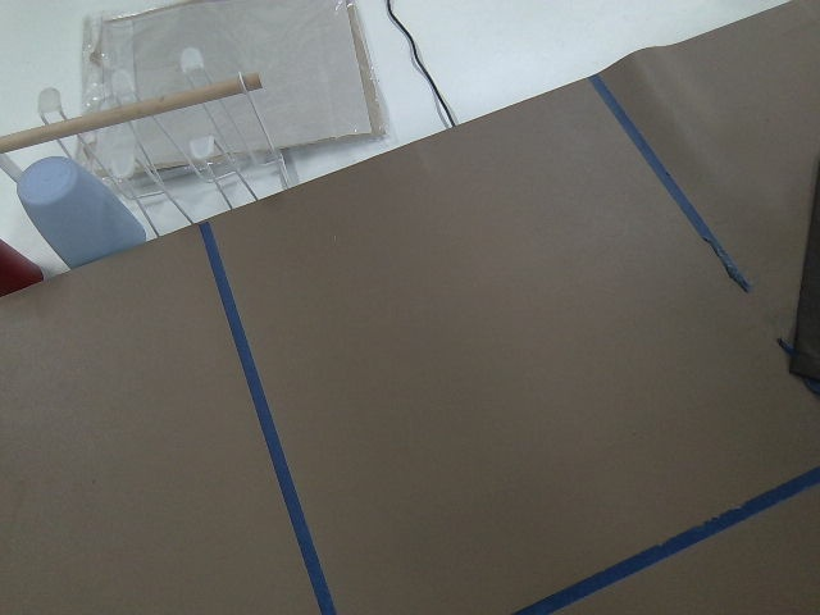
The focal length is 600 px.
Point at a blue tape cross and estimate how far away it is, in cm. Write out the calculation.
Location: (607, 96)
Opposite edges: (592, 77), (748, 292)
Span in pixels = √((748 − 592)² + (292 − 77)²) = 266 px
Physical span ≈ 25.5 cm
Distance = focal length × physical span ÷ span in pixels = 600 × 25.5 ÷ 266 = 57.5 cm
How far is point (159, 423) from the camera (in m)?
0.48
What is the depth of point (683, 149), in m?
0.55
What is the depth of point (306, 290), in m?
0.52
